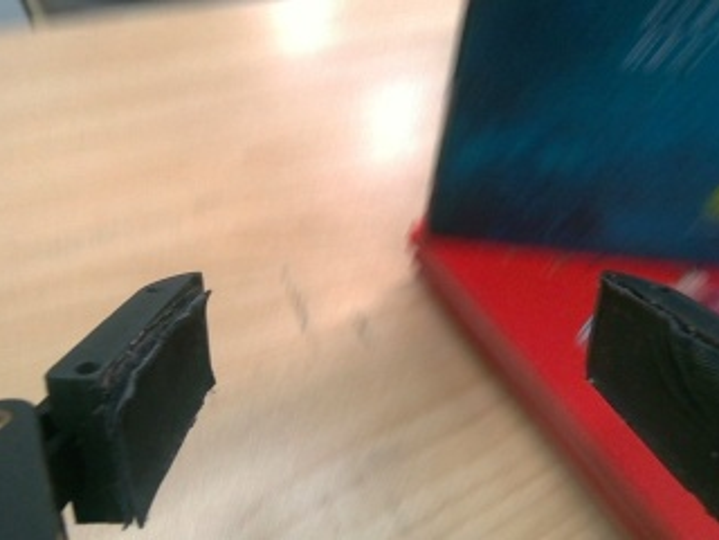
measured depth of the red book at 544,338 (mm) = 182
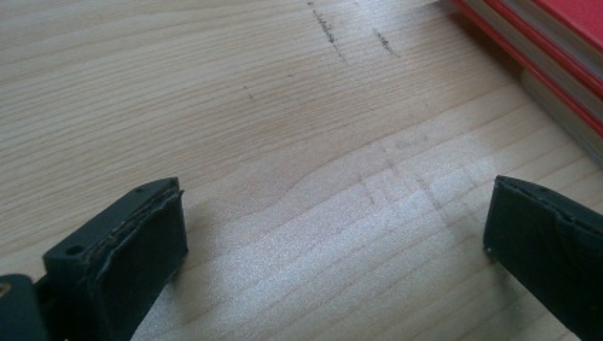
measured depth of the red book at 548,49 (mm) = 102
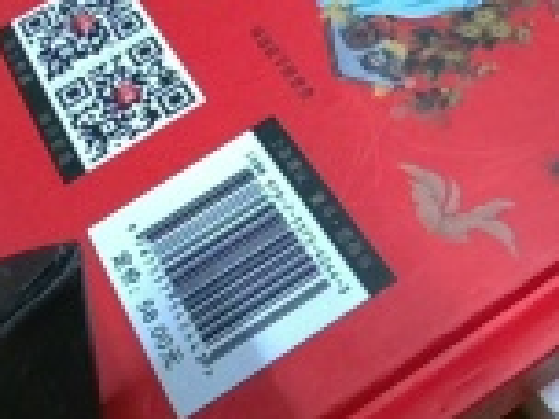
measured depth of the barcode at 237,262 (mm) = 100
